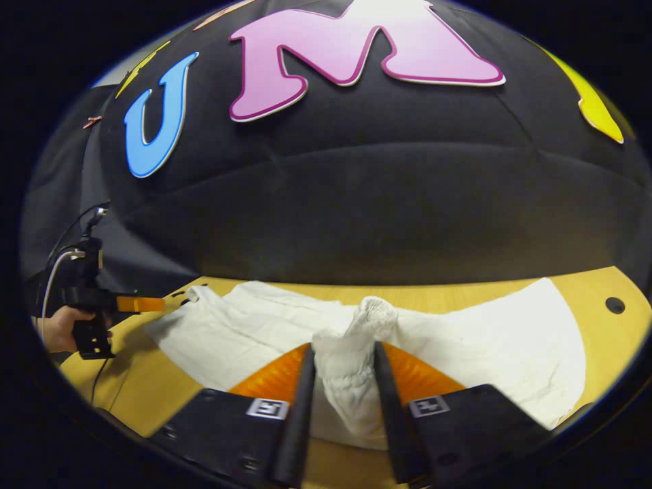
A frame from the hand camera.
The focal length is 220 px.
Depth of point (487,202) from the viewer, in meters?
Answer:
About 0.210m from the camera.
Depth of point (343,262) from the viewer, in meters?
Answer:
About 0.338m from the camera.
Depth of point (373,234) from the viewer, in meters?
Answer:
About 0.289m from the camera.
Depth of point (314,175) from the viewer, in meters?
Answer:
About 0.267m from the camera.
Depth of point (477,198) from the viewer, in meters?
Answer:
About 0.213m from the camera.
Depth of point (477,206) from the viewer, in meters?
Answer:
About 0.218m from the camera.
